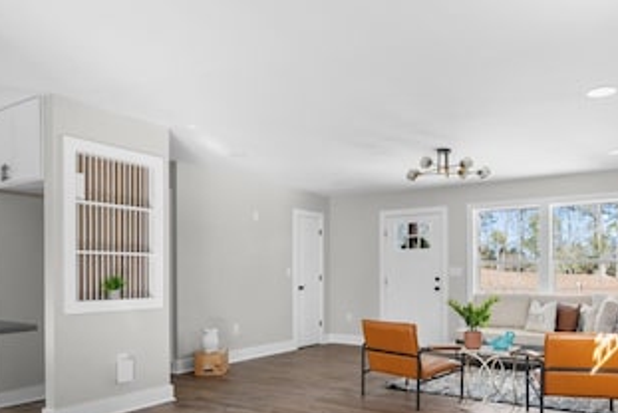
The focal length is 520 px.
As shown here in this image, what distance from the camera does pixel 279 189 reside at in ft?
26.0

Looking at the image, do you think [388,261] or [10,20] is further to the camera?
[388,261]

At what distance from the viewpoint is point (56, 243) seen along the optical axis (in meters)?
4.09

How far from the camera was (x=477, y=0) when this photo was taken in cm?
269

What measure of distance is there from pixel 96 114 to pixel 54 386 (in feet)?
7.09

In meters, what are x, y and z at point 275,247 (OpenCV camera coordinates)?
(-0.48, 0.65, 7.74)

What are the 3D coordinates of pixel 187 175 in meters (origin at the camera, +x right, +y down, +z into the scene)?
(-1.45, -0.32, 6.54)

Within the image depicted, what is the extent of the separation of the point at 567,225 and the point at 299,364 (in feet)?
13.2

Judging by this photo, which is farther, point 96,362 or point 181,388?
point 181,388

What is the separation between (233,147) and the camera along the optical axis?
5784mm

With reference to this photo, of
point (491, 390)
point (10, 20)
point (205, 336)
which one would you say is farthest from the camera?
point (205, 336)

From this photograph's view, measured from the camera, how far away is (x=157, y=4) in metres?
2.83

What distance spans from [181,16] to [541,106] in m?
2.82

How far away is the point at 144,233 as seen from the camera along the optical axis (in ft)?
15.5

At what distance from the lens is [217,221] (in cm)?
686

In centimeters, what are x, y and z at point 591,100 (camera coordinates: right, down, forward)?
(218, -79, 406)

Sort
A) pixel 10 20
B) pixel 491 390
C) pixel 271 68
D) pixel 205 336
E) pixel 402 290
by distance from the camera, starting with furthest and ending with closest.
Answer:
pixel 402 290, pixel 205 336, pixel 491 390, pixel 271 68, pixel 10 20

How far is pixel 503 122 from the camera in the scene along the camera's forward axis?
4637 mm

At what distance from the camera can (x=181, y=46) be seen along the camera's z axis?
3.32 metres

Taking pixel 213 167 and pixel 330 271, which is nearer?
pixel 213 167

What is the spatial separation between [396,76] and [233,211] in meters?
3.89

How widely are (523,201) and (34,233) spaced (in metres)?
5.94

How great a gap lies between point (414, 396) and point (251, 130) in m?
2.96
